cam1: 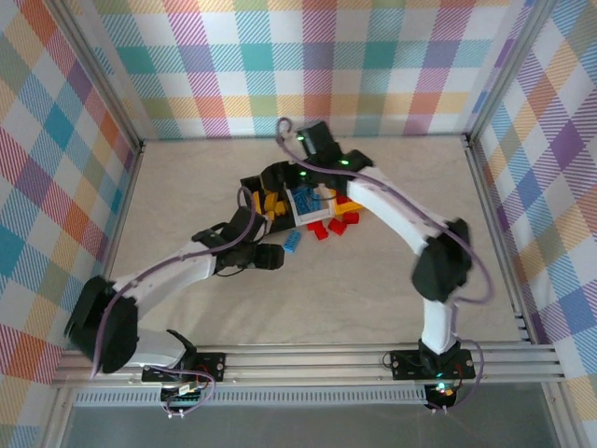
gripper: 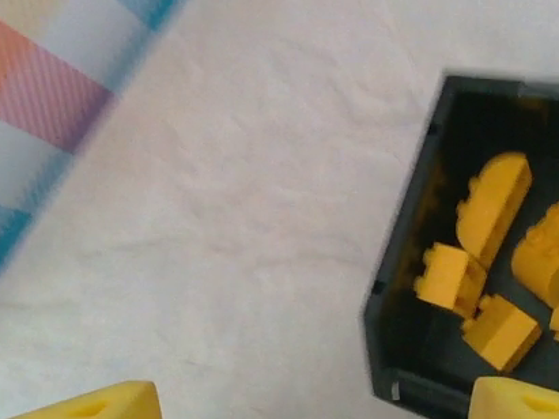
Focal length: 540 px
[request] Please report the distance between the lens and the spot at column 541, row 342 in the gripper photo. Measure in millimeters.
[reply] 288 mm
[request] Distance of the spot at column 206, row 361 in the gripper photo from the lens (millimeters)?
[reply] 406 mm
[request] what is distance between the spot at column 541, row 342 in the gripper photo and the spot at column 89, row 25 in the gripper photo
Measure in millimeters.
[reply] 531 mm
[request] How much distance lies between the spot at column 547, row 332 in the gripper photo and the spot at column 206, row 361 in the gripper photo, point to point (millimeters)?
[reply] 239 mm
